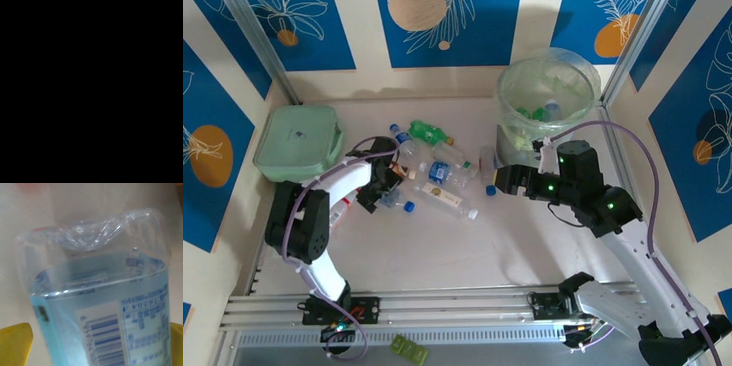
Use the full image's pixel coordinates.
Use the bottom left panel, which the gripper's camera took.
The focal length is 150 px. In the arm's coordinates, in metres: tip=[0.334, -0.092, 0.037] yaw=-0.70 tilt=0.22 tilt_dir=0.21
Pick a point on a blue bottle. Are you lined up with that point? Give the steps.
Blue bottle: at (100, 297)
Spot straight below the gripper: (91, 314)
Offset right in the image ≈ -0.003 m
Offset up in the image ≈ 0.036 m
Image right, in the arm's axes = (cos(yaw), sin(yaw)) = (cos(-0.70), sin(-0.70)) = (0.765, -0.644)
Image up, in the arm's axes = (-sin(yaw), cos(yaw)) = (0.644, 0.765)
Move = offset right * image right + offset up * image up = -0.003 * (0.765, -0.644) + 0.036 * (0.644, 0.765) = (0.021, 0.029) m
Goal = tip + move = (0.334, -0.092) + (0.021, 0.029) = (0.355, -0.063) m
Length of the move = sqrt(0.021^2 + 0.029^2) = 0.036 m
Lined up (within 0.02 m)? 0.036 >= 0.02, so no
